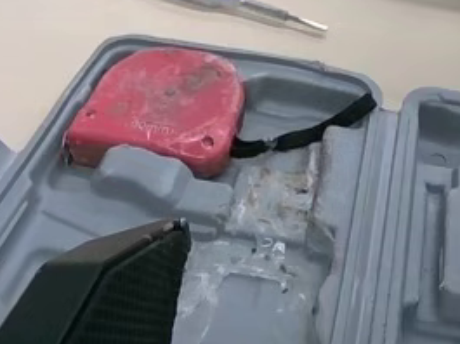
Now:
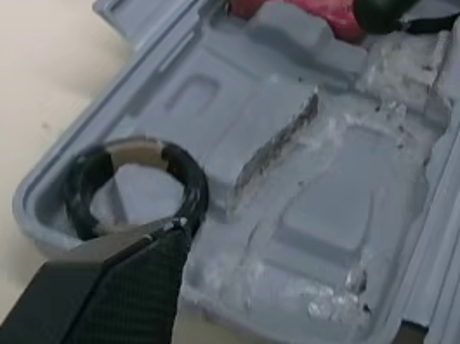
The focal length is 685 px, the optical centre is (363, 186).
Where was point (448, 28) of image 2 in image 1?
[318, 139]
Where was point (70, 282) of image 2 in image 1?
on the gripper
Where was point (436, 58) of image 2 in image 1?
[310, 177]
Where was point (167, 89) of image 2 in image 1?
[2, 278]
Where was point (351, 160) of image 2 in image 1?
[231, 322]
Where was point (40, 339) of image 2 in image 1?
on the gripper
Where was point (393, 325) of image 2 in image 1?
out of view
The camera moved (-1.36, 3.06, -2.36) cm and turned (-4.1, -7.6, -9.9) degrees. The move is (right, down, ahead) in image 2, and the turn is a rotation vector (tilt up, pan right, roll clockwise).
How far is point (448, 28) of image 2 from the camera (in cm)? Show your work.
Same point in image 1: (318, 139)
Lens distortion: small
With the camera's turn undone = (318, 139) rotated by (4.1, 7.6, 9.9) degrees = (422, 90)
Shift in y = 90 − 28 = 62 px
Pixels from centre = 90 − 186 = -96 px
Depth = (focal length × move down − pixels from centre × move ahead) / shift = (685 × 3.06 − (-96) × (-2.36)) / 62 = (2096.1 − 226.56) / 62 = 1869.54 / 62 = 30.2 cm
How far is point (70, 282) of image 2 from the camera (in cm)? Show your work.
Same point in image 1: it moves with the camera, so can't triangulate
Estimated depth ≈ 7.2 cm
